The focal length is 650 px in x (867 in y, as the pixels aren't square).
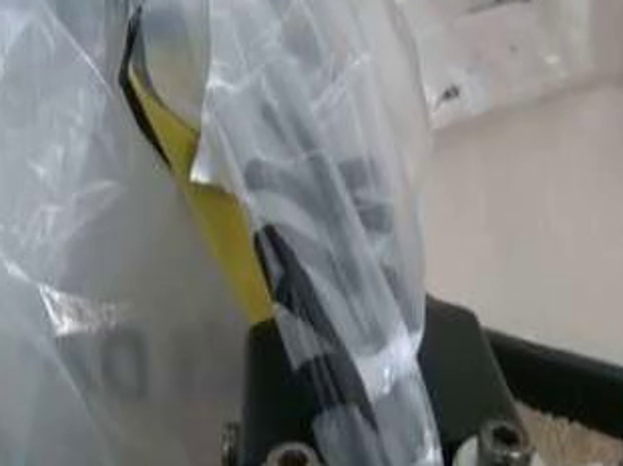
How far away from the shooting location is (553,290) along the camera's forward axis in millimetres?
506

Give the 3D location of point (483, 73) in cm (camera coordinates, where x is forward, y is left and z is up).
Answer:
(43.2, -10.9, 7.6)

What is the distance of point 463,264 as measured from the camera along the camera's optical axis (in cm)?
55.3

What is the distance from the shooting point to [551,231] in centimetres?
48.8

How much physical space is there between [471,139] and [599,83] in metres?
0.100

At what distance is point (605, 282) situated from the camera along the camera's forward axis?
47.5 cm

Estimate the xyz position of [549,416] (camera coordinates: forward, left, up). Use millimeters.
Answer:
(538, -194, -113)

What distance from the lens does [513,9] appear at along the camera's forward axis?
412 mm

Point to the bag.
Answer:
[302, 248]

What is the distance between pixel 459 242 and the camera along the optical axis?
545mm

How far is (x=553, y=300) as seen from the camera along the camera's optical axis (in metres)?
0.509

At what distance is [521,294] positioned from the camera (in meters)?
0.525
